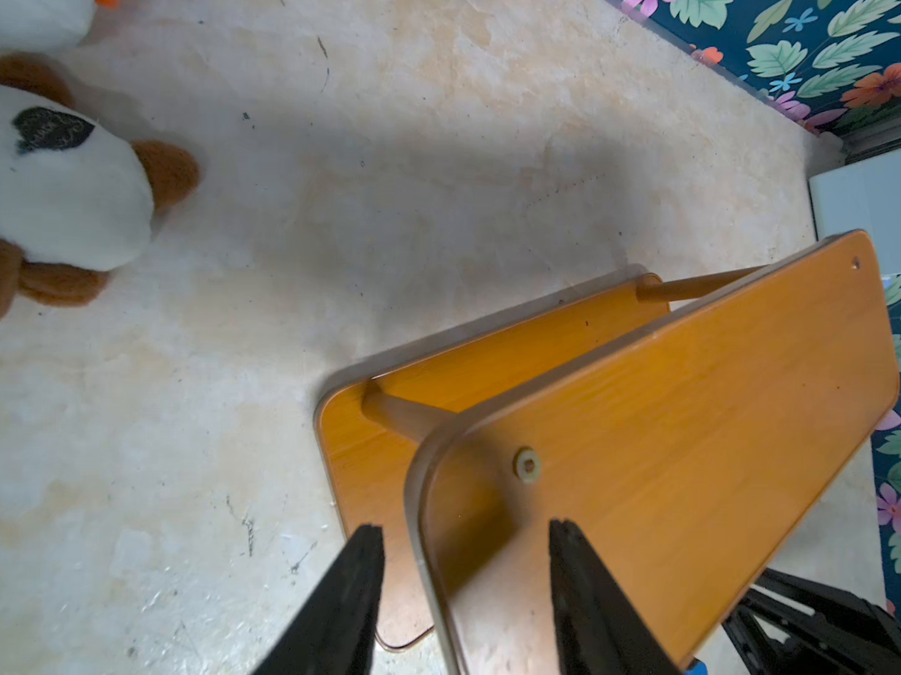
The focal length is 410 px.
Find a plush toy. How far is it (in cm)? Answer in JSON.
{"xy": [33, 196], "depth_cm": 14.5}
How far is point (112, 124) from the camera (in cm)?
18.7
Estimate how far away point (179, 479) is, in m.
0.186
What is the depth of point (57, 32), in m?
0.151
